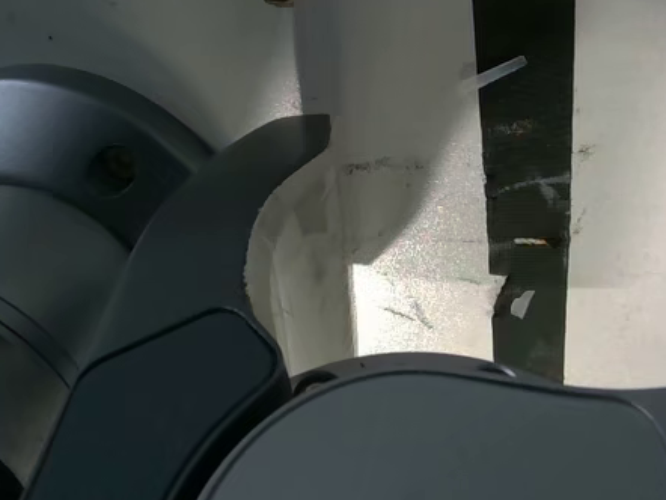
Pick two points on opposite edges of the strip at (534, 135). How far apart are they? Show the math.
Physical span ≈ 2.1 cm
Opposite edges: (481, 134), (571, 136)
Span in the image = √((571 - 481)² + (136 - 134)²) = 90 px
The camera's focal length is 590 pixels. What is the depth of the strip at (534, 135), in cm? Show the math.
Depth = focal length × physical span / span in the image = 590 × 2.1 / 90 = 13.8 cm
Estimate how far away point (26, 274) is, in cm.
13.4
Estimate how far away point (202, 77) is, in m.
0.149
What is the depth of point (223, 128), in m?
0.156
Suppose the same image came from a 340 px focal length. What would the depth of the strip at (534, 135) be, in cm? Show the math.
Depth = focal length × physical span / span in the image = 340 × 2.1 / 90 = 7.9 cm
